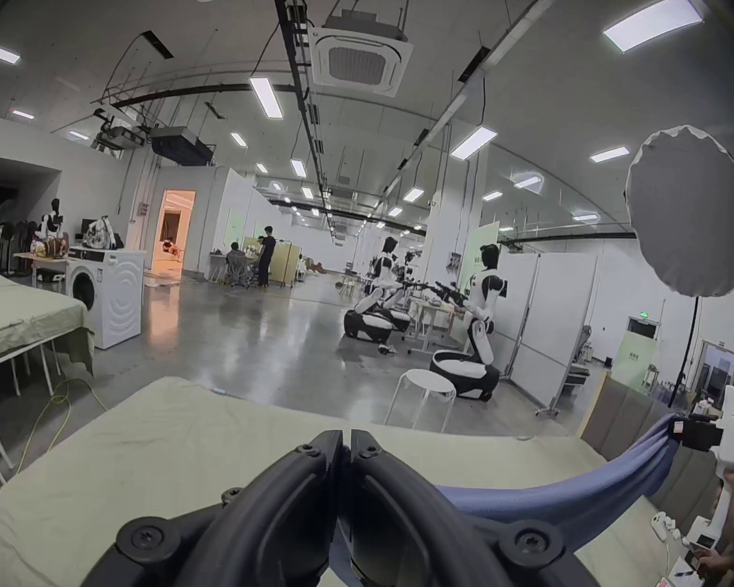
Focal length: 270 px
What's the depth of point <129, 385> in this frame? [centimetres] 121
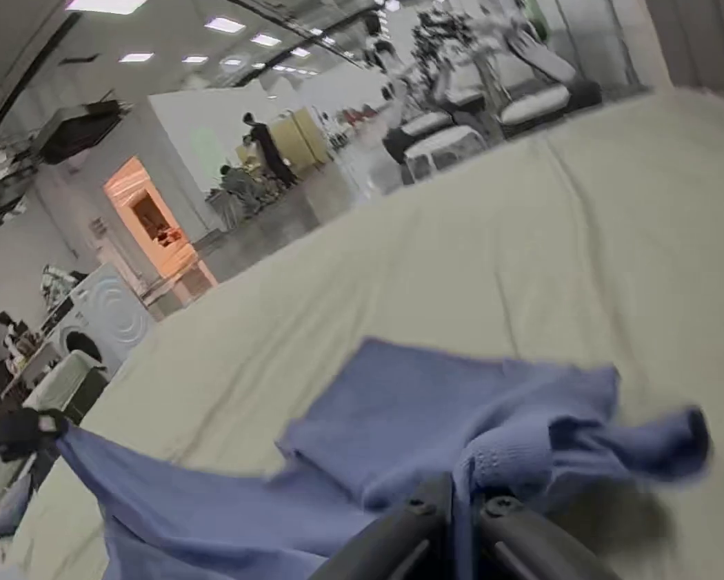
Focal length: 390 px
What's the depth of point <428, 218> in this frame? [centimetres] 75
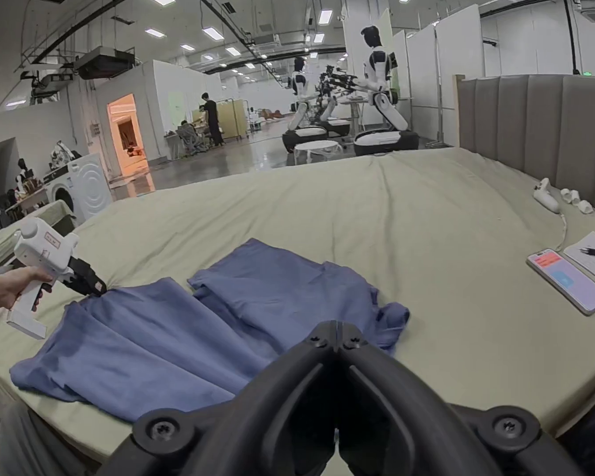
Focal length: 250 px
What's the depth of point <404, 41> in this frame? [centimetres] 311
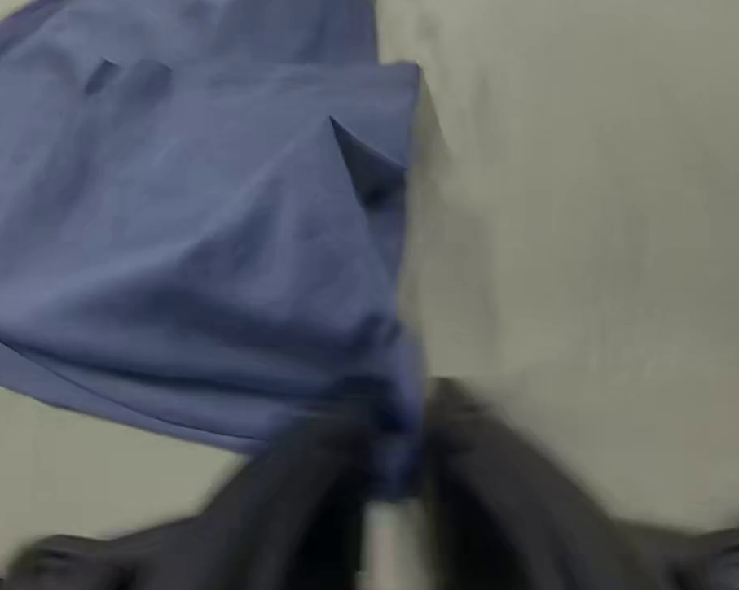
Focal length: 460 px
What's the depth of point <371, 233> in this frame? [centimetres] 15
